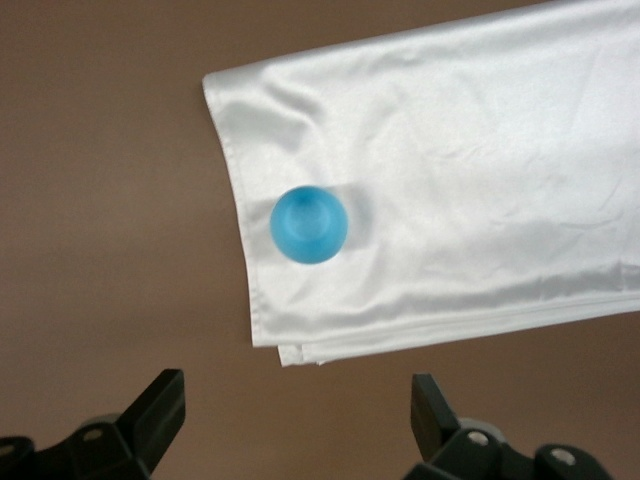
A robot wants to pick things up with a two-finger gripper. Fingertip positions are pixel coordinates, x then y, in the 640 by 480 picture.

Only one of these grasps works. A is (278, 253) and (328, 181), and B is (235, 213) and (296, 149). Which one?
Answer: A

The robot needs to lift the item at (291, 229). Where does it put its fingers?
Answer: [[271, 200], [349, 245]]

